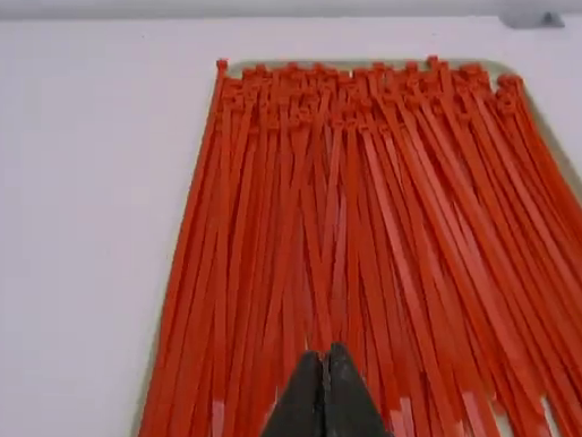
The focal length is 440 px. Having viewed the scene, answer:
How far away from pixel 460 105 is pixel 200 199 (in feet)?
0.70

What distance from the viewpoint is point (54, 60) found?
1.417ft

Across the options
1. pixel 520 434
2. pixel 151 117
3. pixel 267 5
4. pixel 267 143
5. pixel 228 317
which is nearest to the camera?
pixel 520 434

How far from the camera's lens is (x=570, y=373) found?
203mm

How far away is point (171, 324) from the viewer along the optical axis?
0.764 feet

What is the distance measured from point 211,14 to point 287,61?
160 mm

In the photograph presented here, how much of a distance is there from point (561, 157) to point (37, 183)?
1.217ft

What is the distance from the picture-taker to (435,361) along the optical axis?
210 mm

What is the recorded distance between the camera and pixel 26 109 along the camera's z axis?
1.241 feet

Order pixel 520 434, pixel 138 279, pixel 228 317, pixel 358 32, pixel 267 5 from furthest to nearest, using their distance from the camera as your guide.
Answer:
1. pixel 267 5
2. pixel 358 32
3. pixel 138 279
4. pixel 228 317
5. pixel 520 434

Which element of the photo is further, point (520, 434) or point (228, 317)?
point (228, 317)

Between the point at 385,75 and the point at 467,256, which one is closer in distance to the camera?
the point at 467,256

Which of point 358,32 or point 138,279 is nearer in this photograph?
point 138,279

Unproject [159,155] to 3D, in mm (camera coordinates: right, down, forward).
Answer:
(-97, -46, 332)

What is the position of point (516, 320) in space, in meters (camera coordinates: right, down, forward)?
(0.117, 0.053, 0.221)

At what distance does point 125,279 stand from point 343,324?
5.03 inches

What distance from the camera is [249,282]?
0.810 ft

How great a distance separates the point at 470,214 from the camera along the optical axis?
0.27 metres

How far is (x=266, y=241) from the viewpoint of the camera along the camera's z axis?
26.4 centimetres

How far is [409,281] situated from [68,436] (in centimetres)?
17.9

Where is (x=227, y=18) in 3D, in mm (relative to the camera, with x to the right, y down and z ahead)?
(-70, -219, 484)

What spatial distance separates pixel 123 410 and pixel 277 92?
256 mm

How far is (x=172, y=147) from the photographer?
337 millimetres
